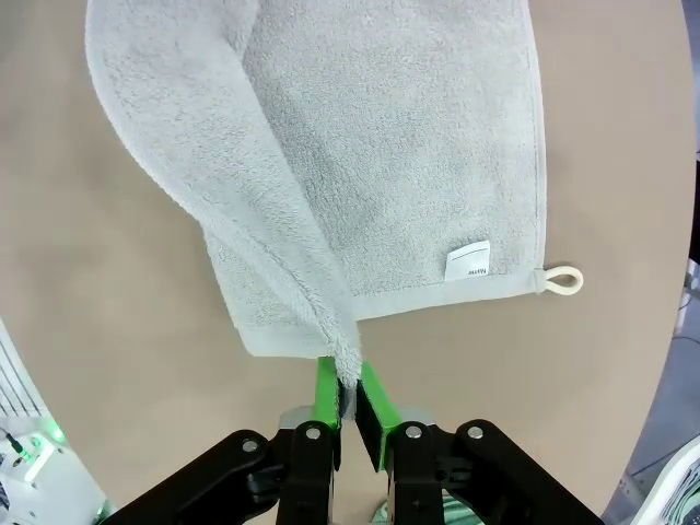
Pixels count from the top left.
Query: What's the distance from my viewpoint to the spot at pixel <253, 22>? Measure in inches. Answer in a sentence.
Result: The range from the camera to the spot at pixel <253, 22> is 7.2 inches.
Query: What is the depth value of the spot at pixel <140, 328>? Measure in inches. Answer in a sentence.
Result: The range from the camera to the spot at pixel <140, 328> is 9.5 inches.
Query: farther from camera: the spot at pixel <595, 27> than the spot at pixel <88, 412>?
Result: no
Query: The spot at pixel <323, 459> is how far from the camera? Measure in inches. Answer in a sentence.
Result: In this image, the depth of the spot at pixel <323, 459> is roughly 3.5 inches.
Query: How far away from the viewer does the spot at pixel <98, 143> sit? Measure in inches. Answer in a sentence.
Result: From the viewpoint of this photo, the spot at pixel <98, 143> is 7.8 inches away.
